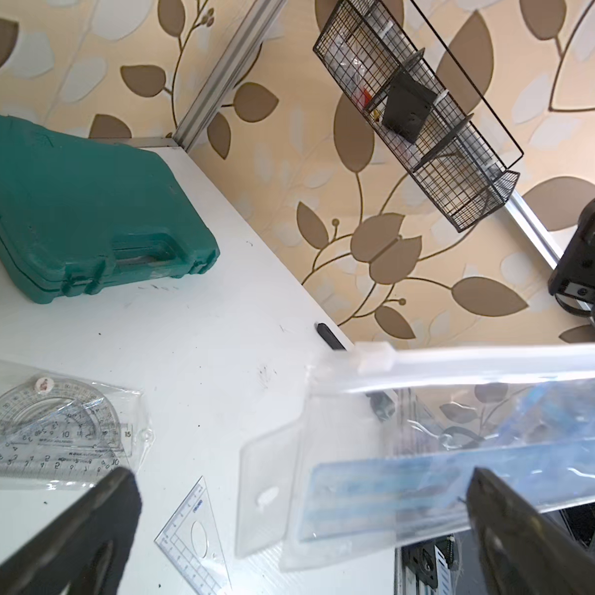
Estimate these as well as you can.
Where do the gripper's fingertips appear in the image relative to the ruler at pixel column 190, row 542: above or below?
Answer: above
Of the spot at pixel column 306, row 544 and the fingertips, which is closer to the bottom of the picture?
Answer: the spot at pixel column 306, row 544
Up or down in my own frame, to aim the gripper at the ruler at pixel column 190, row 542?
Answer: down
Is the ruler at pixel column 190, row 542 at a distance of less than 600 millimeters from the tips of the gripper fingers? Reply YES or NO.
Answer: YES
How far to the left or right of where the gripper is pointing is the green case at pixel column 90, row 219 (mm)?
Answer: 223 millimeters left
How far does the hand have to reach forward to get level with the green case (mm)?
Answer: ~285 millimeters
